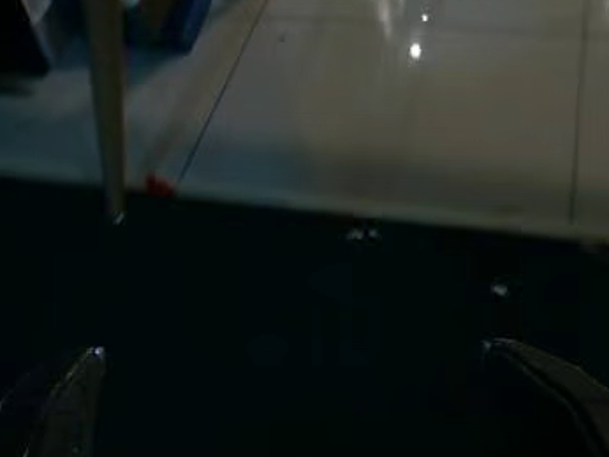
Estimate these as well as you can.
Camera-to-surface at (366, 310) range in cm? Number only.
89.9

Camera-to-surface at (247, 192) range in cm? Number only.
104.8

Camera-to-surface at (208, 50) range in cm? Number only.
126.9

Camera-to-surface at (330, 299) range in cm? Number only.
91.4

